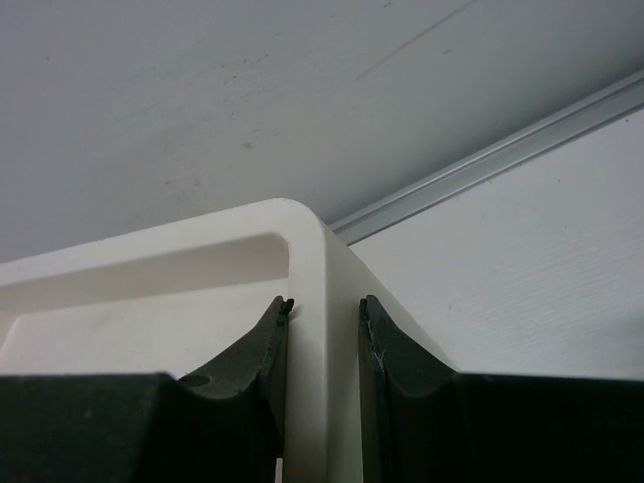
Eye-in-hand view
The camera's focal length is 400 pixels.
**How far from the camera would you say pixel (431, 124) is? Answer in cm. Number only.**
43.6

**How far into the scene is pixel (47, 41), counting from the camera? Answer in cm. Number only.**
30.2

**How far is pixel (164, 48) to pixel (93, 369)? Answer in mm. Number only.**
256

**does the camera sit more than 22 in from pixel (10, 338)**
No.

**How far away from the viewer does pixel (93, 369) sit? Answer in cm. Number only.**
20.2

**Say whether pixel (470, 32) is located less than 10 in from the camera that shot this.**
No.

